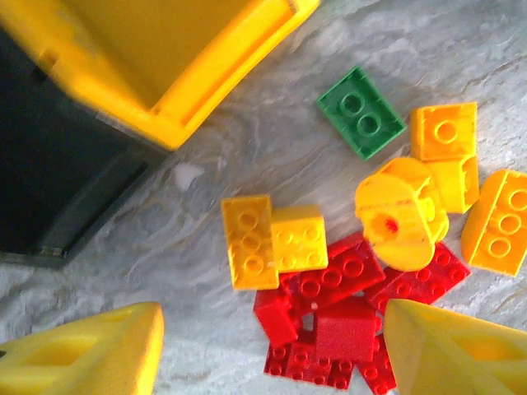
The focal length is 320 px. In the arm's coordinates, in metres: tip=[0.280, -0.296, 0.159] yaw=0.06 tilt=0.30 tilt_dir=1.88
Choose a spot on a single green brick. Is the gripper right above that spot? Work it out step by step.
Single green brick: pixel (361, 111)
Going straight down, the gripper lands at: (285, 231)
Offset right in the picture ≈ 0.045 m
Offset up in the picture ≈ 0.070 m
Picture right, in the arm's axes = (cos(yaw), sin(yaw)) = (cos(0.06), sin(0.06)) = (0.998, 0.060)
Picture up, in the arm's axes = (-sin(yaw), cos(yaw)) = (-0.060, 0.998)
Move = offset right × picture right + offset up × picture up = 0.045 × (0.998, 0.060) + 0.070 × (-0.060, 0.998) = (0.041, 0.073) m
Goal = tip + move = (0.280, -0.296) + (0.041, 0.073) = (0.321, -0.223) m
Distance to move = √(0.041² + 0.073²) = 0.084 m
Lined up (within 0.02 m)? 0.084 ≥ 0.02, so no
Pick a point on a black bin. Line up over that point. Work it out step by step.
Black bin: pixel (58, 181)
Going straight down, the gripper lands at: (285, 231)
Offset right in the picture ≈ -0.170 m
Offset up in the picture ≈ 0.027 m
Picture right, in the arm's axes = (cos(yaw), sin(yaw)) = (cos(0.06), sin(0.06)) = (0.998, 0.060)
Picture up, in the arm's axes = (-sin(yaw), cos(yaw)) = (-0.060, 0.998)
Move = offset right × picture right + offset up × picture up = -0.170 × (0.998, 0.060) + 0.027 × (-0.060, 0.998) = (-0.171, 0.017) m
Goal = tip + move = (0.280, -0.296) + (-0.171, 0.017) = (0.109, -0.279) m
Distance to move = √((-0.171)² + 0.017²) = 0.172 m
Lined up before moving (within 0.02 m)? 0.172 ≥ 0.02, so no
